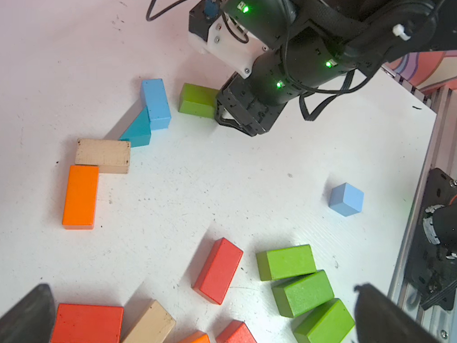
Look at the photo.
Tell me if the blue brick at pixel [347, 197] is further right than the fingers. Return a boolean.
true
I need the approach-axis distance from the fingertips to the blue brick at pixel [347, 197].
26.0 centimetres
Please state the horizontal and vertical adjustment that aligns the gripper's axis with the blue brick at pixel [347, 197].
right by 19.7 centimetres / down by 17.1 centimetres
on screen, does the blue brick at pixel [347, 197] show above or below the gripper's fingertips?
above
